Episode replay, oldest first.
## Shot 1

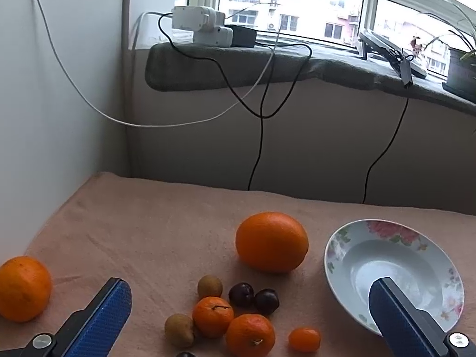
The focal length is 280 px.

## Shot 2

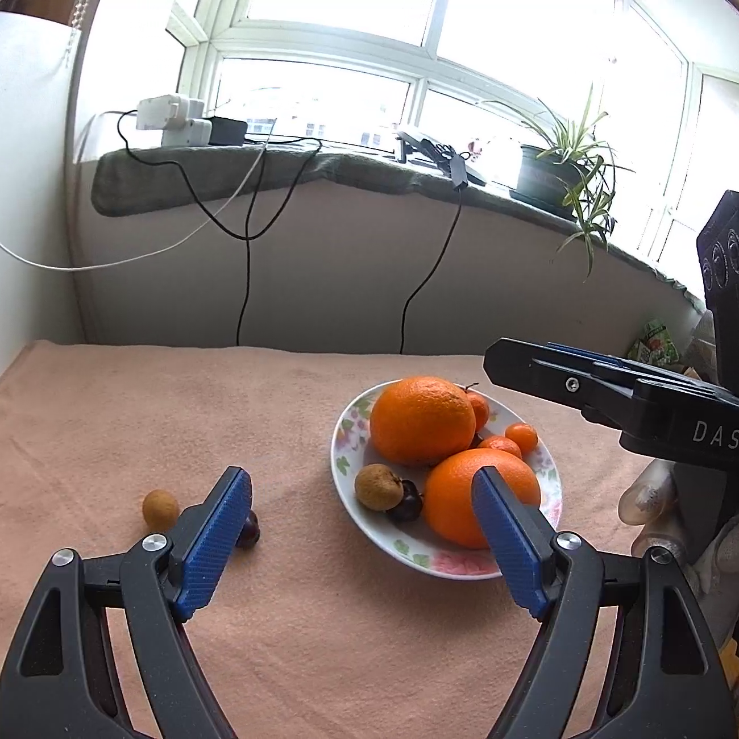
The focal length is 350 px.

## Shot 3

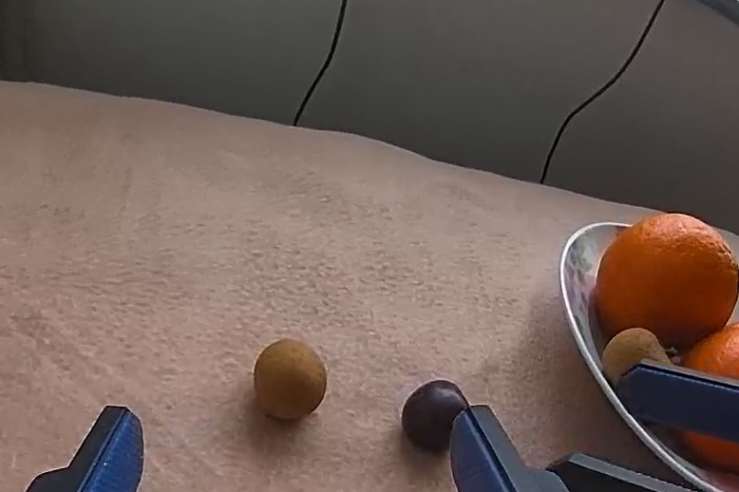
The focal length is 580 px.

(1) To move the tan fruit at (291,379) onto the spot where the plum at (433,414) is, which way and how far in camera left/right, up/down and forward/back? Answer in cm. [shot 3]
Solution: right by 4.8 / down by 1.4 / forward by 0.5
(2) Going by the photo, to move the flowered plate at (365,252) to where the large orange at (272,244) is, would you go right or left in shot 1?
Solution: left
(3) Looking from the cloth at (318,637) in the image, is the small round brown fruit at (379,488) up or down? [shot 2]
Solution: up
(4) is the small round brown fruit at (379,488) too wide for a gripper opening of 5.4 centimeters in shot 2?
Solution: no
